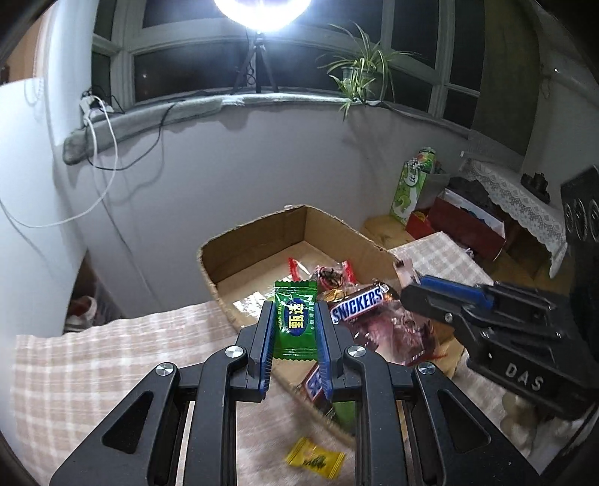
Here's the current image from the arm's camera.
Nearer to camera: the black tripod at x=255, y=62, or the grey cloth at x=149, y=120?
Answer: the grey cloth
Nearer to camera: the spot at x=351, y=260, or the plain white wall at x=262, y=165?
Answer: the spot at x=351, y=260
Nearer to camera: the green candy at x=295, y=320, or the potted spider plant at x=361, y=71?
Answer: the green candy
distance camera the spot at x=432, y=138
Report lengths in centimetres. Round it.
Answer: about 72 cm
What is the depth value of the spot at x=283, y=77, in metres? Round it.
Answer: about 0.48 m
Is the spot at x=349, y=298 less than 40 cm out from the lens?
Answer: yep
